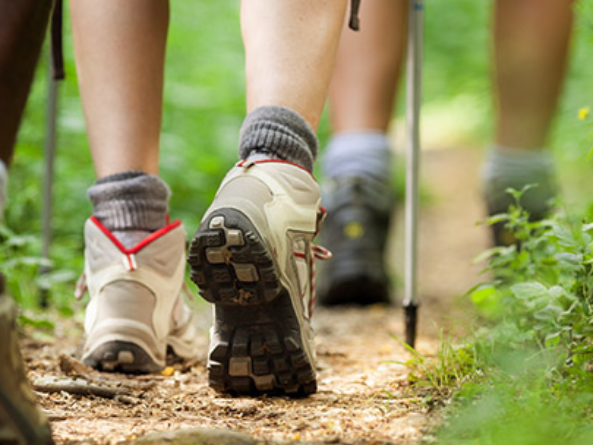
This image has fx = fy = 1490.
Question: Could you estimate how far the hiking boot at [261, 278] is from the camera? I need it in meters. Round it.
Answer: 1.22 m

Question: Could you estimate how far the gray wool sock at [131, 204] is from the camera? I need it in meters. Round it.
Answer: 1.44 m

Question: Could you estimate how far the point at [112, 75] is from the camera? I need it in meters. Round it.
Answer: 1.45 m

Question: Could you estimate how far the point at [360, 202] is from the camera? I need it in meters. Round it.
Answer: 2.01 m

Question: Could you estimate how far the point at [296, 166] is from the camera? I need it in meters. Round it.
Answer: 1.28 m

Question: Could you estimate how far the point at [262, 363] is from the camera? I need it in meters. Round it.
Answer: 1.29 m

